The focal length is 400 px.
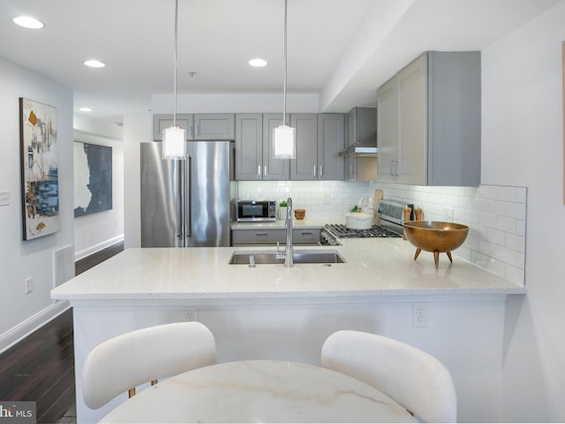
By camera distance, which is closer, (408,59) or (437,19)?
(437,19)

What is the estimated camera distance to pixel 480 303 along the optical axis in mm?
2008

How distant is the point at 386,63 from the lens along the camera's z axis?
250 cm

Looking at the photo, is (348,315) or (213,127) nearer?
(348,315)

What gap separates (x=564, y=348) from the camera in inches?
64.6

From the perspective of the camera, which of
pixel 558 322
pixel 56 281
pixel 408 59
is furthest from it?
pixel 56 281

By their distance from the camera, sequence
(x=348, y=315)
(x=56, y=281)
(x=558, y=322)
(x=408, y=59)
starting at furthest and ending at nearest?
(x=56, y=281) > (x=408, y=59) > (x=348, y=315) > (x=558, y=322)

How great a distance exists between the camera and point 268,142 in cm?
459

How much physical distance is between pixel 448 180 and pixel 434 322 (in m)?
0.81

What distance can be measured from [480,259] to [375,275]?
26.6 inches

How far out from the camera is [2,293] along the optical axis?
10.9 feet

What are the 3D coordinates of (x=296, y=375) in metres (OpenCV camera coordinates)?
(0.04, 0.52, 1.29)

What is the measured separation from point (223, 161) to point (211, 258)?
1860mm

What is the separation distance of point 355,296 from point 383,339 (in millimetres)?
510

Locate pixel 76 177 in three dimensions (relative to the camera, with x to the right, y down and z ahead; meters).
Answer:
(-3.32, -0.56, 6.52)

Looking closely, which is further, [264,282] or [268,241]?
[268,241]

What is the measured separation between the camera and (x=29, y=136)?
11.7 ft

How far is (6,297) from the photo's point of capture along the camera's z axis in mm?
3362

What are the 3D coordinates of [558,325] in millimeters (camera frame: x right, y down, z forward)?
(1154, 473, 1676)

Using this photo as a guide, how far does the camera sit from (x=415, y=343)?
79.3 inches

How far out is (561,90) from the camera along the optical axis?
1631 millimetres

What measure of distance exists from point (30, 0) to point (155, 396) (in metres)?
2.27

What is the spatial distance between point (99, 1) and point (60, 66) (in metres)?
1.54
